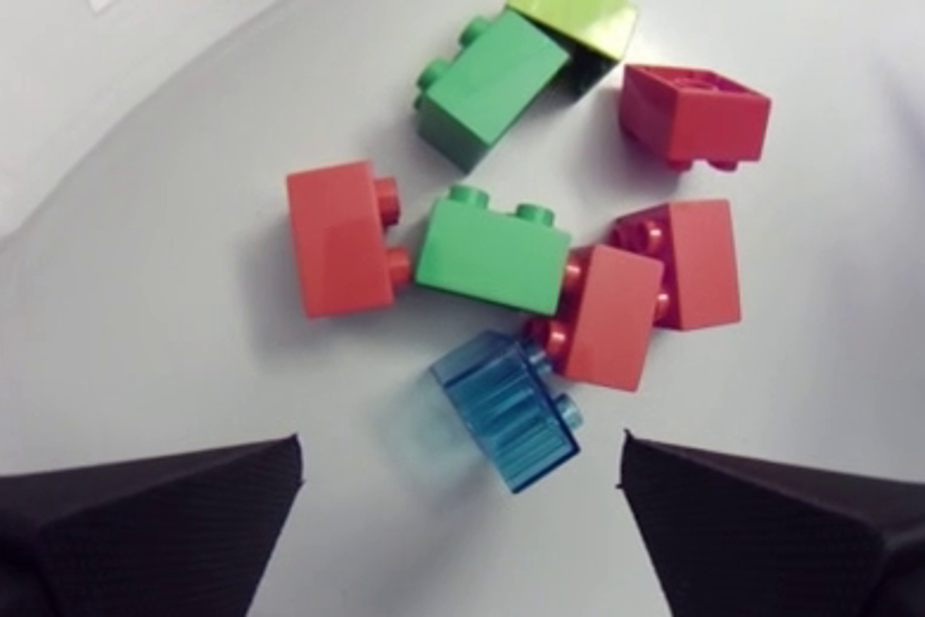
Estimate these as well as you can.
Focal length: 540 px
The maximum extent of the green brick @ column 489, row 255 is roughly 1.2in.
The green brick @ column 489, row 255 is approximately 0.7in in width.
